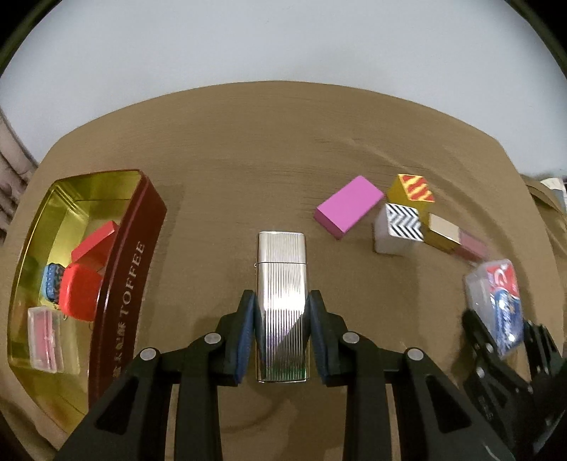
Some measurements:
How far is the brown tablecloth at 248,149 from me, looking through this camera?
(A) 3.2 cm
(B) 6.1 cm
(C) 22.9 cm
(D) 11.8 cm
(C)
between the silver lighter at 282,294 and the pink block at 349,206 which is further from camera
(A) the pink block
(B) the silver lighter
(A)
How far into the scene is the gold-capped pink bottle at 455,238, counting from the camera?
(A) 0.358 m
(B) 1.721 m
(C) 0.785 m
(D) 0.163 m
(D)
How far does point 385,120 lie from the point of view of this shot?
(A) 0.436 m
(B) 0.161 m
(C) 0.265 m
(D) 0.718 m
(C)
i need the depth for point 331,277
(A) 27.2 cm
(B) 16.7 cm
(B)
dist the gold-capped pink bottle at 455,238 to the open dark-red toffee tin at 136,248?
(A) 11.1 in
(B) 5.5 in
(A)
